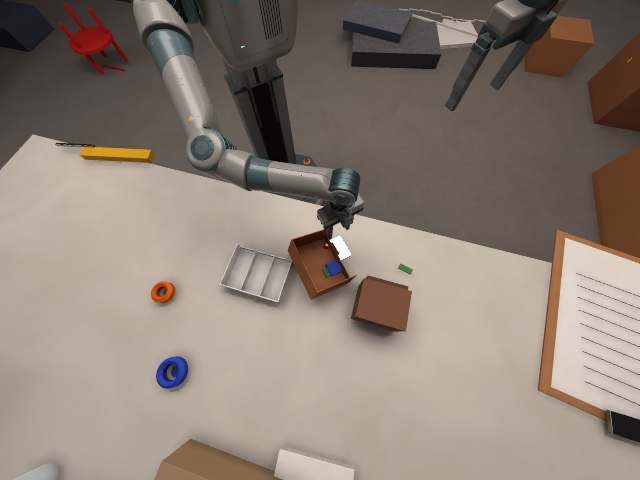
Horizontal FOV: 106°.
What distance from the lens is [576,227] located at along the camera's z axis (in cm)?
179.4

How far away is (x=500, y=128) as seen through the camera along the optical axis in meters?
2.146

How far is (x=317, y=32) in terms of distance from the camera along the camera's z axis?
2.684 meters

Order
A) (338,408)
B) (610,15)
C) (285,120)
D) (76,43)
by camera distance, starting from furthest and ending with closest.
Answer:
1. (610,15)
2. (76,43)
3. (285,120)
4. (338,408)

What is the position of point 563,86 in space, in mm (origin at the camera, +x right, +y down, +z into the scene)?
(2344, -1478, 2320)

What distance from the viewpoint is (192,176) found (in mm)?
1076

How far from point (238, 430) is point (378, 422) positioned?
0.429m

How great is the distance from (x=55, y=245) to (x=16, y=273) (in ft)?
0.513

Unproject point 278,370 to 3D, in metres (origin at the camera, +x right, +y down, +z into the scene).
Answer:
(-0.137, 0.430, 0.793)

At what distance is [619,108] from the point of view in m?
1.992

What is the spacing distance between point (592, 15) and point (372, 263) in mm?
4274

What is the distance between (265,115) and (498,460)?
5.206 feet

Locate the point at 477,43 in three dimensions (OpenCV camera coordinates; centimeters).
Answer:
(28.0, -34.9, 42.8)

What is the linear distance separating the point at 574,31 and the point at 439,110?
133.3cm

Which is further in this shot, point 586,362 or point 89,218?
point 89,218

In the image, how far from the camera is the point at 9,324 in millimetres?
860

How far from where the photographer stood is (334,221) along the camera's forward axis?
661 millimetres

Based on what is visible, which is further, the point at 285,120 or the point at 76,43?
the point at 76,43

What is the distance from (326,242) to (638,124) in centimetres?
308.0

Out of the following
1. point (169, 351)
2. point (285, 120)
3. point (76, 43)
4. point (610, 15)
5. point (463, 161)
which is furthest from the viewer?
point (610, 15)

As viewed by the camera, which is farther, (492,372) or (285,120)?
(285,120)

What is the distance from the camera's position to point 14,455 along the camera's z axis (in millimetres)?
723

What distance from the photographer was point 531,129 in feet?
7.010
